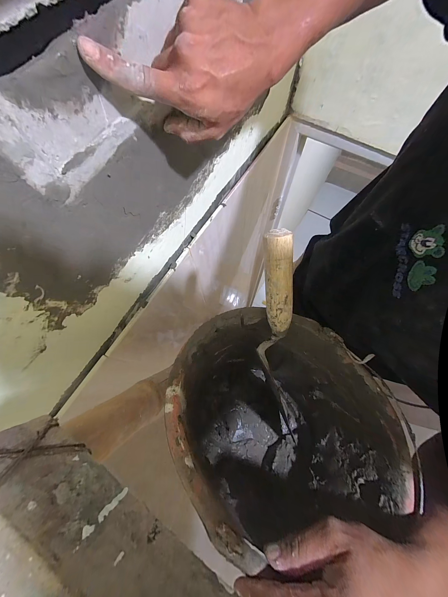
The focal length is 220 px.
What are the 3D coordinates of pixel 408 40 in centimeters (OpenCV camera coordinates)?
(33.6, -46.8, 39.8)

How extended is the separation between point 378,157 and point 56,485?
0.821 m

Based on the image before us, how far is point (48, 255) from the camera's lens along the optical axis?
0.221 m

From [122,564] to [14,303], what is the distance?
0.225 meters

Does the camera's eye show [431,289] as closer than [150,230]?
Yes

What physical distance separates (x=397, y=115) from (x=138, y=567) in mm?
783

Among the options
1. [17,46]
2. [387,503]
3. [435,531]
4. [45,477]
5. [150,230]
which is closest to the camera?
[45,477]

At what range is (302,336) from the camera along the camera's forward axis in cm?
32.3

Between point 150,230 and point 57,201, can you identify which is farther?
point 150,230

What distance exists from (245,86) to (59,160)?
19.2 cm

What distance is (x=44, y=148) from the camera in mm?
181

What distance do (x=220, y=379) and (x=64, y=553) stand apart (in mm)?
340

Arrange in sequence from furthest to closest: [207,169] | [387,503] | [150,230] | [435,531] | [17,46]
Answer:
[207,169] > [150,230] > [387,503] > [435,531] > [17,46]

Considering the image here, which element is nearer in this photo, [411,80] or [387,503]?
[387,503]

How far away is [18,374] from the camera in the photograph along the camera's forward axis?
257mm

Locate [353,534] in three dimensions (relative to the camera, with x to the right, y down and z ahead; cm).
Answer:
(10.7, 19.4, 18.1)

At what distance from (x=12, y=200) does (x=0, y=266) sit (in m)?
0.058

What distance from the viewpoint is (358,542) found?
0.574ft

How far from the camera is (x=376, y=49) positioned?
0.427 m

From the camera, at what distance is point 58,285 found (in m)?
0.245

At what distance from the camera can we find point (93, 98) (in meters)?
0.194

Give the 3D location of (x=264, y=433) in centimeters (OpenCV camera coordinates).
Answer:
(7.5, 24.9, 40.3)

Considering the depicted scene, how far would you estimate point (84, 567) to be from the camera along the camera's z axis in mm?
103
